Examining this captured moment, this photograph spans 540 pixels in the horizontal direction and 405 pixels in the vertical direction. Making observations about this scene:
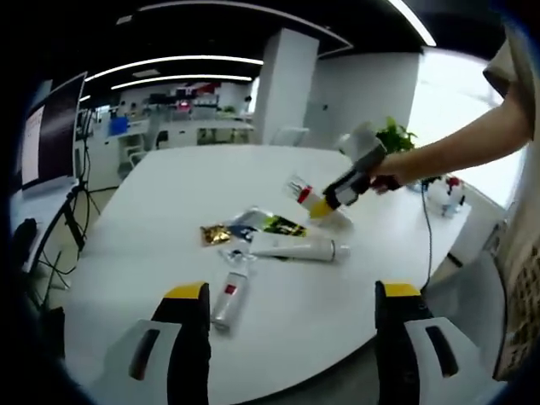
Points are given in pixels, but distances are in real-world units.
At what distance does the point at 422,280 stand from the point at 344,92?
319.4 centimetres

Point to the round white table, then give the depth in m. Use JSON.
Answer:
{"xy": [167, 181], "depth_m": 0.559}

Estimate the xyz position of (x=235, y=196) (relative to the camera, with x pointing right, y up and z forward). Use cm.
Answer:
(-9.8, 1.7, 51.3)

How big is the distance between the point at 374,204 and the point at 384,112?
7.493 feet

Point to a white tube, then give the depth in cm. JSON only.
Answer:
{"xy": [297, 247], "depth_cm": 32.1}

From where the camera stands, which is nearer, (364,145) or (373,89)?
(364,145)

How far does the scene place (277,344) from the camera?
177mm

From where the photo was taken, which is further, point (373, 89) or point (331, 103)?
point (331, 103)

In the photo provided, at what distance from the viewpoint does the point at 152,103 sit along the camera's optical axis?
3759 mm

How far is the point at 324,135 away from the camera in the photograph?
311.2 centimetres

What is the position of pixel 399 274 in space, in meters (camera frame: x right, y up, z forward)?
(0.268, -0.152, 0.284)

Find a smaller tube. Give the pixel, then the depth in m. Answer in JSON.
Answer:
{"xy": [227, 302], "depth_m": 0.202}

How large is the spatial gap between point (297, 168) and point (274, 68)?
2.315m

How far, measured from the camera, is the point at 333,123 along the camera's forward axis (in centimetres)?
286.9

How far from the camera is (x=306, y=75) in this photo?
2376 mm

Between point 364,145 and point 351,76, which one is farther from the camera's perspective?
point 351,76

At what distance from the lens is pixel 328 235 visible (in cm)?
39.5

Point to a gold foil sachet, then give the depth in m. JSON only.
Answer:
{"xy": [216, 234], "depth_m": 0.358}

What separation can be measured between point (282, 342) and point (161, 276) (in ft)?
0.702

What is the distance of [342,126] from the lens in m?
2.710

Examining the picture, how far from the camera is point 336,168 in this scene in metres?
0.930
